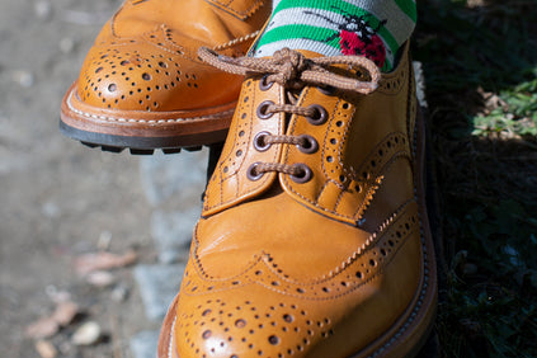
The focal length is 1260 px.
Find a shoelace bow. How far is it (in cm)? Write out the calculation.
Pixel: (300, 70)
Edge pixels: (201, 57), (380, 78)
Apparent span = sqrt((380 - 201)^2 + (78 - 57)^2) = 180 px
Physical span ≈ 8.3 cm
Distance = focal length * physical span / apparent span = 1260 * 8.3 / 180 = 58.1 cm
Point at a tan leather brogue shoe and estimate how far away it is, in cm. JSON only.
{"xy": [305, 250], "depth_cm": 55.0}
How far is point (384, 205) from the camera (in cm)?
58.0
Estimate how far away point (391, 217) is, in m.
0.579
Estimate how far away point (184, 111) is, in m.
0.631
